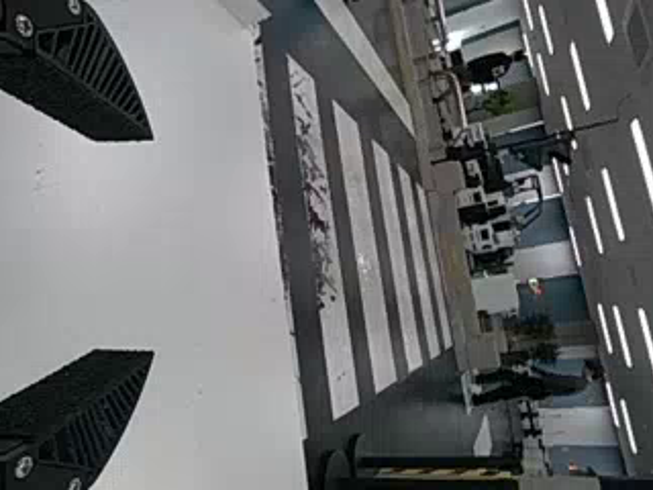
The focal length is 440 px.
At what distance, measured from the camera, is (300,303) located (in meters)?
2.367

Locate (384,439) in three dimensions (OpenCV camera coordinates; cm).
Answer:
(40.2, 136.5, 312.0)

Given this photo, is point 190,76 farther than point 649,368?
No

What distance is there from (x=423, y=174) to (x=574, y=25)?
4.096 metres

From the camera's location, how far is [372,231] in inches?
149.09

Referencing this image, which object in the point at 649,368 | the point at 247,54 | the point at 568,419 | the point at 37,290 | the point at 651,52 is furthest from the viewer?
the point at 568,419

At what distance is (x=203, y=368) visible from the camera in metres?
0.490

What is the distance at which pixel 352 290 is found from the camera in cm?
308.1

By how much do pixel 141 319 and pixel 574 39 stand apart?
9.468m

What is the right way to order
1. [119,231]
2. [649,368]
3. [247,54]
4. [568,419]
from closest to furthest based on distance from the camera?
[119,231], [247,54], [649,368], [568,419]

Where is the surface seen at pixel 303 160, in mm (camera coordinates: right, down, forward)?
(-150, -526, 2744)

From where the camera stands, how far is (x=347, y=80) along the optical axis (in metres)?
4.011

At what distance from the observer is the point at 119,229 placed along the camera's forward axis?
0.418m

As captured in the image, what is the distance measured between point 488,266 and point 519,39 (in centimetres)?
828.7

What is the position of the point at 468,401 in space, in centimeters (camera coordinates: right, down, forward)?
(203.0, 224.9, 646.8)

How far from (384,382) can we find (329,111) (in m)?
2.095

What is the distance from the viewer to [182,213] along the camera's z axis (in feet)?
1.667

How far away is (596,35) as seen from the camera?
6.537 meters

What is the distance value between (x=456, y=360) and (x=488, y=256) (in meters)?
4.170

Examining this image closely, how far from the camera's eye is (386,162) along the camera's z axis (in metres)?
4.725

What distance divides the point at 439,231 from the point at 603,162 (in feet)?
11.022

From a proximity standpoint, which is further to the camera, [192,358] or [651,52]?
[651,52]
